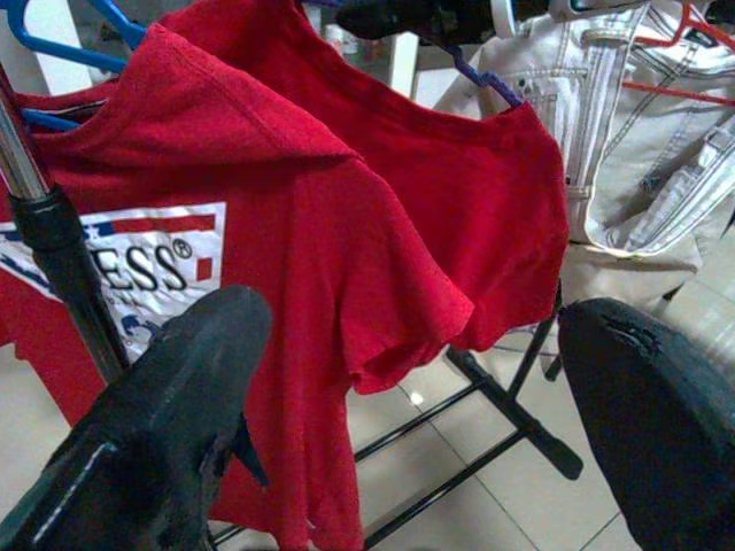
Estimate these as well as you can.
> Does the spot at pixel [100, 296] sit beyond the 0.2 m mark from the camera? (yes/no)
Yes
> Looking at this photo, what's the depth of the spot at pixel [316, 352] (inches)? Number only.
13.4
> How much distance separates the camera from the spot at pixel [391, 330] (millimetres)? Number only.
302
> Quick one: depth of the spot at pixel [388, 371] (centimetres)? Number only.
32.8
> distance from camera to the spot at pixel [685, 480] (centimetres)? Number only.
6.2
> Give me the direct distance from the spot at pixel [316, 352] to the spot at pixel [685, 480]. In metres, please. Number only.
0.290
